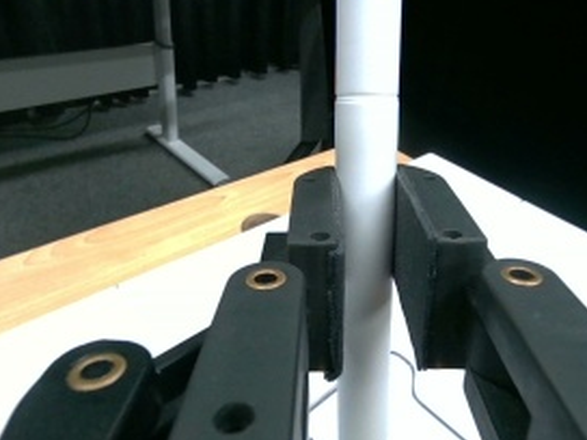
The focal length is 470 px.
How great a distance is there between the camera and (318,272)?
0.255 feet

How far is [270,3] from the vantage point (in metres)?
2.42

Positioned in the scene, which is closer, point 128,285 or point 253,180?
point 128,285

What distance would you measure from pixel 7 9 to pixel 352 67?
6.263 feet

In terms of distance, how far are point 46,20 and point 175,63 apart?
0.64m

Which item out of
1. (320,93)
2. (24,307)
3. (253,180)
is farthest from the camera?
(320,93)

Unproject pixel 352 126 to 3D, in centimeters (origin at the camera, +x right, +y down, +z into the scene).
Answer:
(1.2, -1.8, 9.1)

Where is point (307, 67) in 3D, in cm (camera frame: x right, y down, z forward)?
(4.8, -48.3, 149.9)

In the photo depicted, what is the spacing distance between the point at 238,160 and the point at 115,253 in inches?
56.69

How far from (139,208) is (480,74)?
1137mm

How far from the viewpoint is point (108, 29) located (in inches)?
72.31

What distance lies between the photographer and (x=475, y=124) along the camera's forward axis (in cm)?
68.3

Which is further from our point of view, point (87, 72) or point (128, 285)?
point (87, 72)

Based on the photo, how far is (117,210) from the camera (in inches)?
58.48

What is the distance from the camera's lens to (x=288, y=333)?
0.205ft

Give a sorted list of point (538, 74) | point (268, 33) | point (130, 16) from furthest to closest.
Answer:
point (268, 33) > point (130, 16) > point (538, 74)

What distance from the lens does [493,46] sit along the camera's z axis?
2.056ft

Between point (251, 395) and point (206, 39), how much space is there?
243.0cm

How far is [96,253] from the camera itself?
0.40m

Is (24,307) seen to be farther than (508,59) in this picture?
No

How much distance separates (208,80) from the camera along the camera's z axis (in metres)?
2.41

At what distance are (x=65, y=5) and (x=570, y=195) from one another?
176.3 centimetres

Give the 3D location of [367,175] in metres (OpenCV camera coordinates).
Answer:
(0.015, -0.009, 0.094)
